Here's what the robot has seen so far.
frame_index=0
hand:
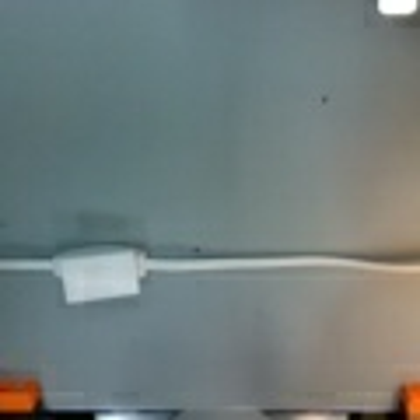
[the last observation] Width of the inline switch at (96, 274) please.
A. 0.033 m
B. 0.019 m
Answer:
A.
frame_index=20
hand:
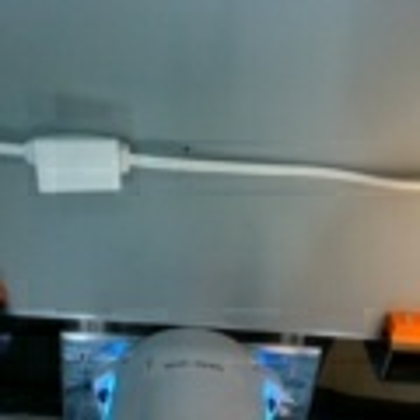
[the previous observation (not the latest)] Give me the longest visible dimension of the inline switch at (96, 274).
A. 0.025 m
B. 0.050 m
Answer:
B.
